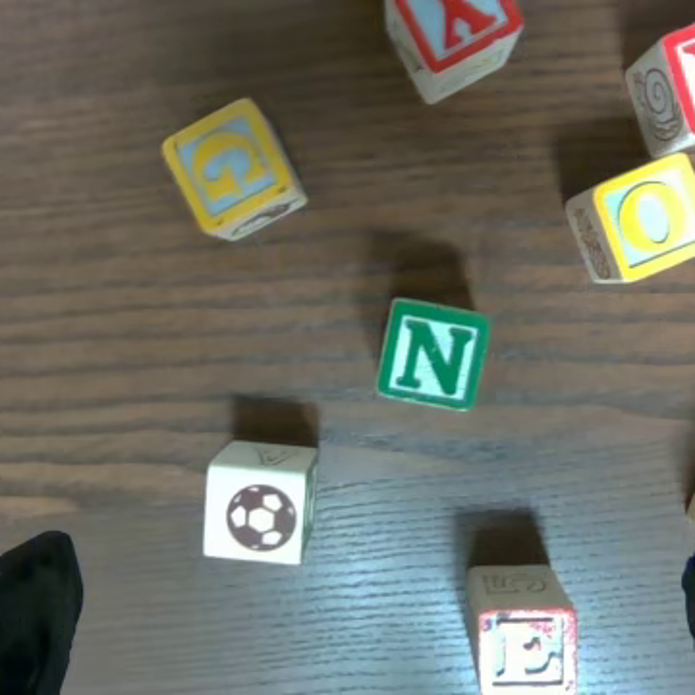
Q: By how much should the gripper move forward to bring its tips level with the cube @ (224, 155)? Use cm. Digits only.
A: 11.6
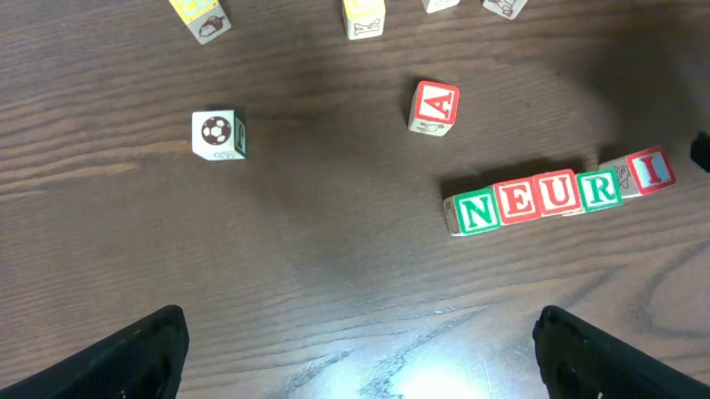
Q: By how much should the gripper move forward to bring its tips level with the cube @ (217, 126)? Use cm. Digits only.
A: 18.0
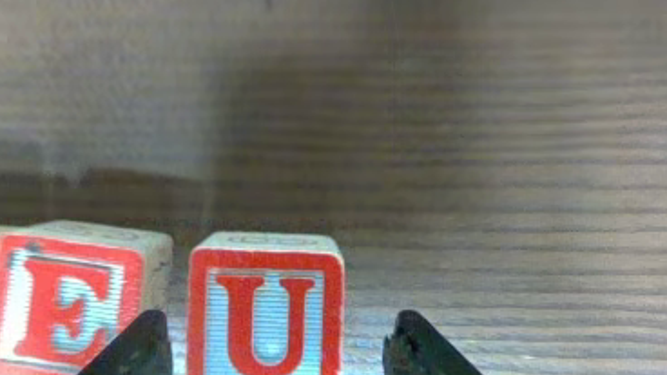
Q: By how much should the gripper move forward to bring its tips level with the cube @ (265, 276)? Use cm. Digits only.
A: 1.9
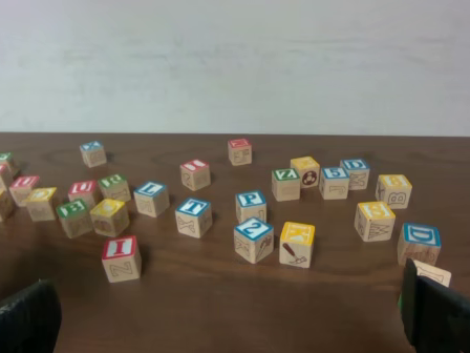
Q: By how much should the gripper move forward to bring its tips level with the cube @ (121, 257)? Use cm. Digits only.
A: 18.8
